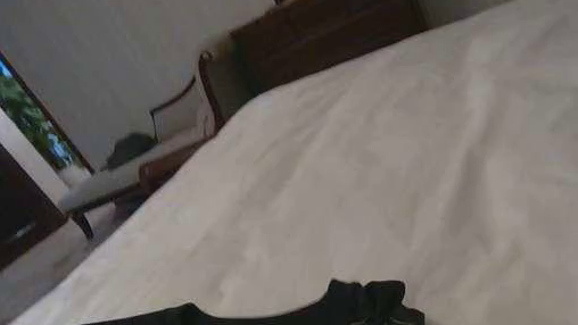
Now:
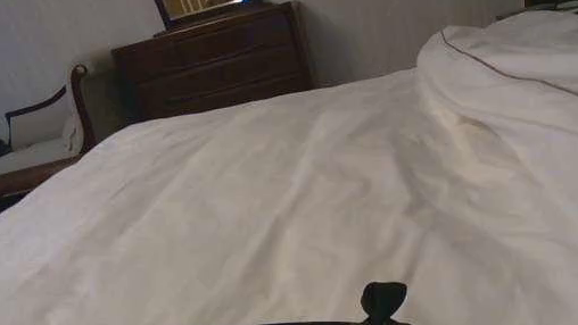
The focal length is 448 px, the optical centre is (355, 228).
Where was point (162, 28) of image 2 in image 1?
[272, 4]
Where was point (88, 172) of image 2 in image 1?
[229, 142]
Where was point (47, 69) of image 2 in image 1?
[177, 64]
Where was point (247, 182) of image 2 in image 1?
[409, 121]
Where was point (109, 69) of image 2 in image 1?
[230, 52]
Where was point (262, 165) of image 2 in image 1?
[420, 101]
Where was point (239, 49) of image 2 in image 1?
[350, 8]
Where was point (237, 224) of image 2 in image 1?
[414, 165]
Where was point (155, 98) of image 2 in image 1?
[273, 74]
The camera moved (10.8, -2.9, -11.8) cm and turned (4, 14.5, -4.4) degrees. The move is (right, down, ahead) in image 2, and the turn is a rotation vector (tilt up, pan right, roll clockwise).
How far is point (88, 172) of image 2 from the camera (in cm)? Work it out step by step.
Match in image 1: (229, 142)
Lens distortion: small
With the camera's turn undone = (229, 142) rotated by (-4, -14.5, 4.4) degrees = (104, 152)
Parallax in y = 152 - 172 = -20 px
Pixels from centre = 152 - 228 = -76 px
Depth = (focal length · move down - pixels from centre · move ahead) / parallax = (448 · (-2.9) - (-76) · (-11.8)) / (-20) = (-1299.2 - 896.8) / (-20) = -2196 / (-20) = 109.8 cm
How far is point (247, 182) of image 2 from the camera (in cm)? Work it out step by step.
Match in image 1: (409, 121)
Lens distortion: small
With the camera's turn undone = (409, 121) rotated by (-4, -14.5, 4.4) degrees = (302, 154)
Parallax in x = 302 - 247 = 55 px
Pixels from centre = 302 - 355 = -53 px
Depth = (focal length · move right - pixels from centre · move ahead) / parallax = (448 · 10.8 - (-53) · (-11.8)) / 55 = (4838.4 - 625.4) / 55 = 4213 / 55 = 76.6 cm
